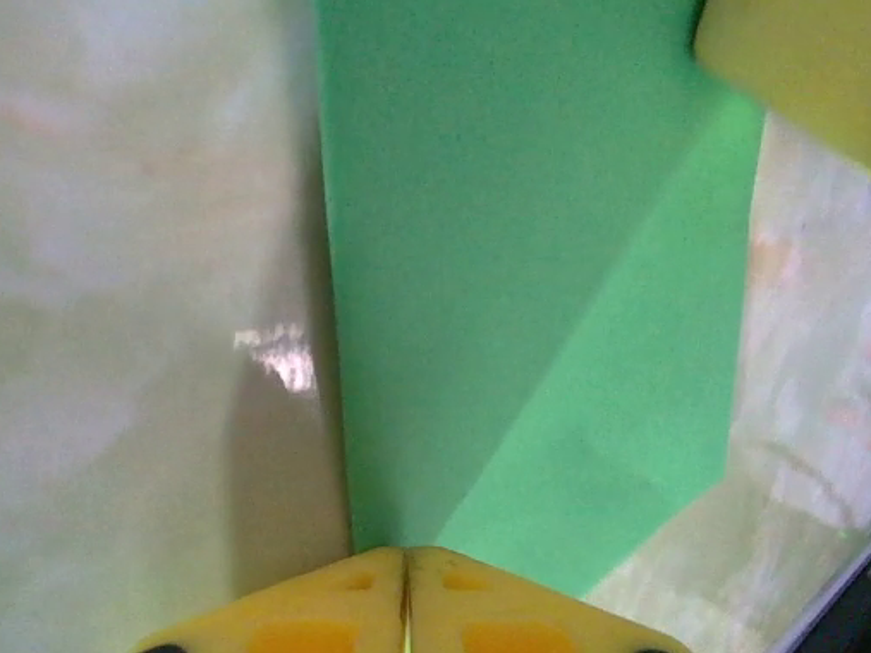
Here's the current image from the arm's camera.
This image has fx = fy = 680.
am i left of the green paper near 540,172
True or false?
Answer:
True.
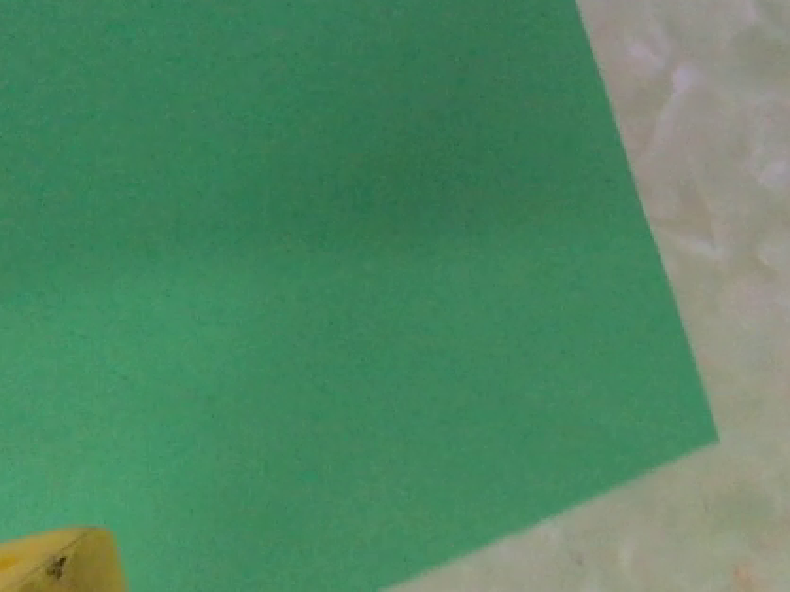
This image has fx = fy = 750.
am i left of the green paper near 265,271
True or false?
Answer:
False.
